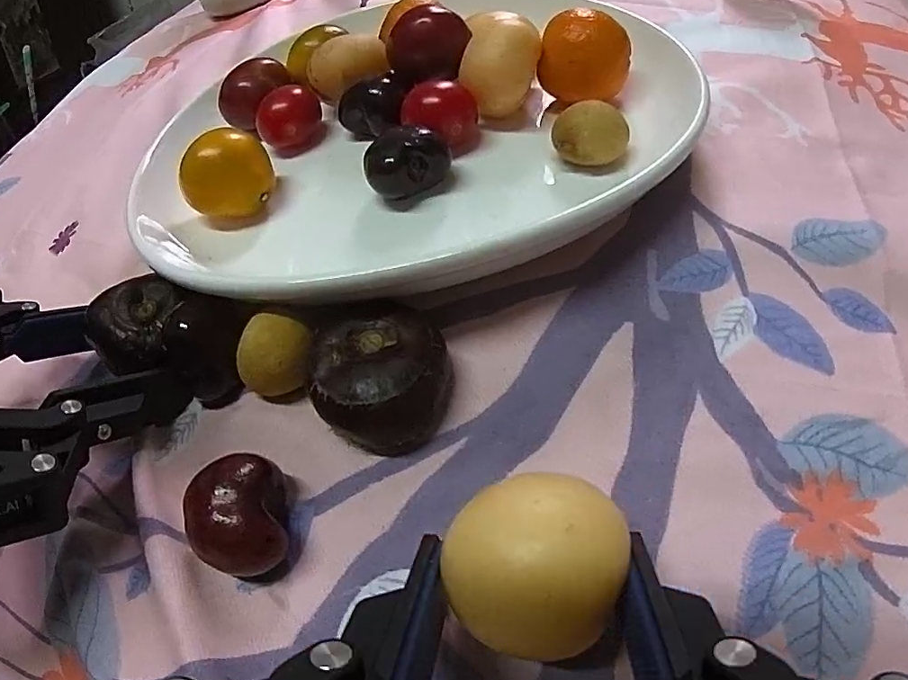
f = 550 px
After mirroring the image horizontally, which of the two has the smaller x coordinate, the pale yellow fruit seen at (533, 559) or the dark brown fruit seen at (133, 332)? the pale yellow fruit
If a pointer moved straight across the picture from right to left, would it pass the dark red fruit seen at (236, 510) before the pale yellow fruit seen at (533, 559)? no
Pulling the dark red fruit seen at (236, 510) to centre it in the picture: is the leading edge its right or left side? right
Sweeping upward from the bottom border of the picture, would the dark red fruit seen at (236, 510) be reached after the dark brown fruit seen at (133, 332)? no
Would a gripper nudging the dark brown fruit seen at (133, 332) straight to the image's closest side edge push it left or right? left
